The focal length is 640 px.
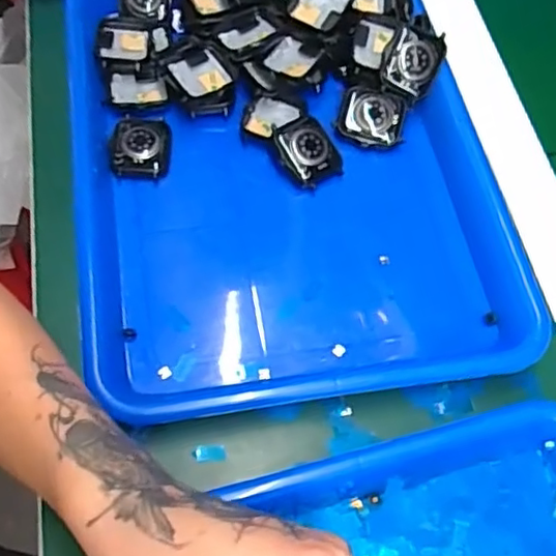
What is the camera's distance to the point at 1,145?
1.980 ft

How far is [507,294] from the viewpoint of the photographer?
14.63 inches

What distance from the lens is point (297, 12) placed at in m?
0.446

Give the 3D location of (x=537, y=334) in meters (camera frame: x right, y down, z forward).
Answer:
(0.140, 0.031, 0.349)

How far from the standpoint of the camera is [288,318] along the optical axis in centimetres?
36.5

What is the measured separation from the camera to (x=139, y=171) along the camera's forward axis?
40.2 centimetres

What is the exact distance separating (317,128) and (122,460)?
9.91 inches

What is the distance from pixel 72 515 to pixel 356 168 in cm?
28.2

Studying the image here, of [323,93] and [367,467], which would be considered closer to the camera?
[367,467]

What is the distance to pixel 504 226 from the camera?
0.392m

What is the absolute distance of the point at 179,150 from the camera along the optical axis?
0.417m

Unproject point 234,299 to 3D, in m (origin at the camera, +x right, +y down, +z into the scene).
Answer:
(-0.025, 0.013, 0.368)

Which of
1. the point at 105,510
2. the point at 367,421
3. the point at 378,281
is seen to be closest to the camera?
the point at 105,510

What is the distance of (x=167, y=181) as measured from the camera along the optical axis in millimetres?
404

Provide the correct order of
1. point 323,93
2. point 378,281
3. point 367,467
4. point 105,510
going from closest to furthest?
point 105,510
point 367,467
point 378,281
point 323,93

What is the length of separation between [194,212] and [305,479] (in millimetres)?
177

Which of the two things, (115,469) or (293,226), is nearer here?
(115,469)

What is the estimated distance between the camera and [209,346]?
1.164ft

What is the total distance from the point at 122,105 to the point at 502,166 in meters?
0.259

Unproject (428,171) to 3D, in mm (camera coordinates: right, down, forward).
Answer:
(96, -68, 417)

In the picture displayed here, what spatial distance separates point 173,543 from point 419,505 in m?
0.155

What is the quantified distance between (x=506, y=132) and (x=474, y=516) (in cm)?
27.5
